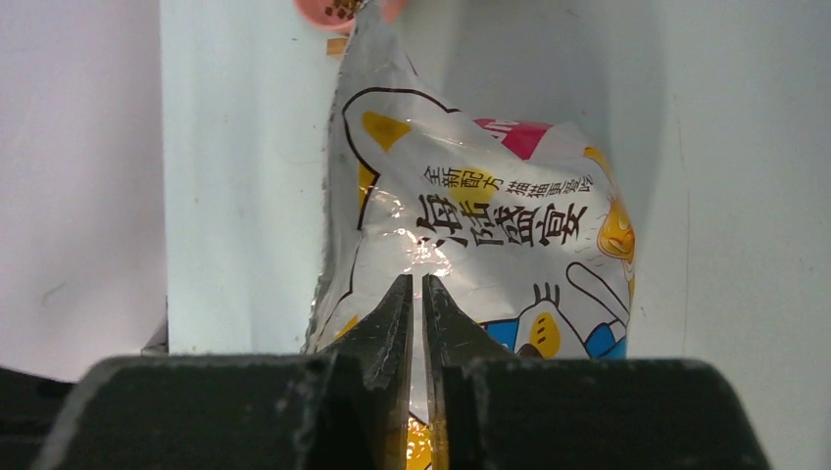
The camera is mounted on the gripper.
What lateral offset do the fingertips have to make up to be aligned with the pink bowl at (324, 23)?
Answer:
left 3.7 inches
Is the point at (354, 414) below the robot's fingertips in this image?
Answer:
yes
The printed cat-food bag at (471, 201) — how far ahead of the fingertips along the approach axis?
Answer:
approx. 1.8 inches
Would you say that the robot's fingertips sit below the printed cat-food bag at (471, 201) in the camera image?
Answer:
yes
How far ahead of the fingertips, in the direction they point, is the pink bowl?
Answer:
approx. 13.5 inches
